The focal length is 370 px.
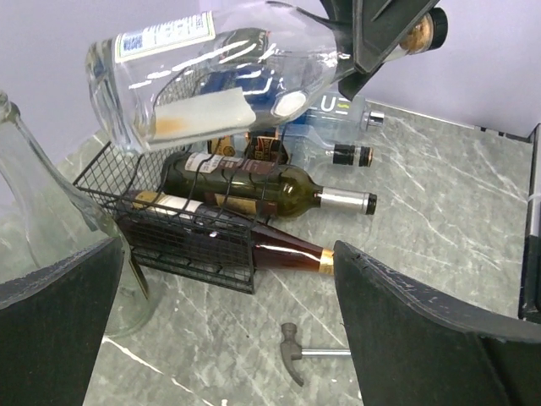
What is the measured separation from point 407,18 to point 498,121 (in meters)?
0.548

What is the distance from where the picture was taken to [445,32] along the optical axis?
0.275 metres

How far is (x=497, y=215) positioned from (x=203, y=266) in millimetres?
425

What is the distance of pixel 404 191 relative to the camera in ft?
1.884

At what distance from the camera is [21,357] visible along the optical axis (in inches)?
3.03

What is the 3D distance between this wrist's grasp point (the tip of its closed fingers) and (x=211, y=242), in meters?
0.288

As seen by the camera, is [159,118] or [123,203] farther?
[123,203]

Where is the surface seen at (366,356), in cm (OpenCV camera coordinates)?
(2.9, 4.7, 11.3)

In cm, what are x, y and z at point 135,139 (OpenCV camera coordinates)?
(-10.1, -4.7, 26.6)

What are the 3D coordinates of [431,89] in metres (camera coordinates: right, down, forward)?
(0.302, -0.214, 0.712)

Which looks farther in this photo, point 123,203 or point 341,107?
point 341,107

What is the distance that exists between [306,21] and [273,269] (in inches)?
12.01

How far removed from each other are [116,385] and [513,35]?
75.4 cm

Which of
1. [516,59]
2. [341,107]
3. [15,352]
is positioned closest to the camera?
[15,352]

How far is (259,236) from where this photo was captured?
440mm

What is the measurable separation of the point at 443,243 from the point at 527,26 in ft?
1.217

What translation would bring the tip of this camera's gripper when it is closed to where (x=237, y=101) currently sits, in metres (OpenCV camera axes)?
(-0.008, -0.096, 0.128)

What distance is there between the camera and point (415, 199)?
1.851 feet

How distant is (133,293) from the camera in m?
0.378

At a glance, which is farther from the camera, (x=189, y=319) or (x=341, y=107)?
(x=341, y=107)

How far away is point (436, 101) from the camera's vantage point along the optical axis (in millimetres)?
725

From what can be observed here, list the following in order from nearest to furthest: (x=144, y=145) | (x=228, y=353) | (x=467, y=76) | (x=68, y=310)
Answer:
(x=68, y=310), (x=144, y=145), (x=228, y=353), (x=467, y=76)

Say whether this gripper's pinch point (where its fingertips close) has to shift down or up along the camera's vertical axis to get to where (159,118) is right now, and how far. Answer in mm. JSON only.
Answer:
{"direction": "up", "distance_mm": 81}

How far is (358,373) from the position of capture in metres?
0.120

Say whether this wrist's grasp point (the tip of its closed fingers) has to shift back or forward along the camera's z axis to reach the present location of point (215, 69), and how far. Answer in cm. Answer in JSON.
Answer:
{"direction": "forward", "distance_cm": 11.1}

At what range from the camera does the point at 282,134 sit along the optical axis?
0.537 metres

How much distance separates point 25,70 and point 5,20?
0.225ft
